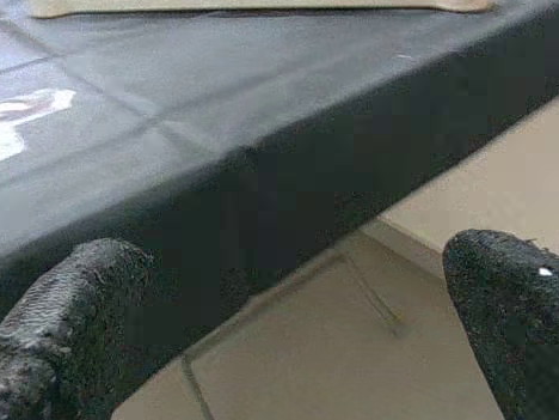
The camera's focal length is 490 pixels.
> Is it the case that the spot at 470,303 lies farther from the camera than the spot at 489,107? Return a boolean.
False
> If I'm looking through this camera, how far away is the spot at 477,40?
Roughly 15 inches from the viewpoint.
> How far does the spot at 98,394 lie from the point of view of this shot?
It's roughly 3 inches from the lens.
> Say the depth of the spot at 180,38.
Close to 16 inches.
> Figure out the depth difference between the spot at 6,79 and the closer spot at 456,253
The gap is 10 inches.
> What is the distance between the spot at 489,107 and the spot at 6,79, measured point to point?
Looks like 15 inches.
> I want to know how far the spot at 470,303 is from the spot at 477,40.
approx 13 inches
